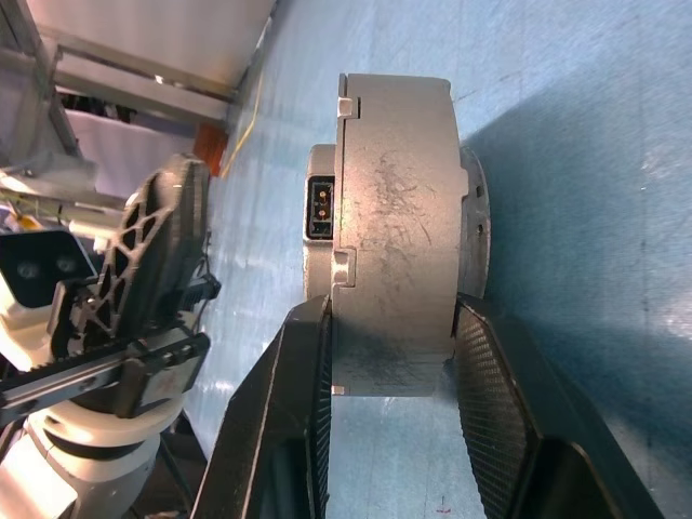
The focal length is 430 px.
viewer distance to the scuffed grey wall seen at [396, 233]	88 millimeters
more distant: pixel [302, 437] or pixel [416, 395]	Pixel [416, 395]
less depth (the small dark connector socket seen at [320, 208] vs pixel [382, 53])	The small dark connector socket seen at [320, 208]
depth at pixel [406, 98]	100 millimeters
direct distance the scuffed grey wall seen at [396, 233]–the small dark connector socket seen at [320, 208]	22 millimeters
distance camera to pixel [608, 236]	96 millimeters
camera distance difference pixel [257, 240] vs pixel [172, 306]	342 millimeters
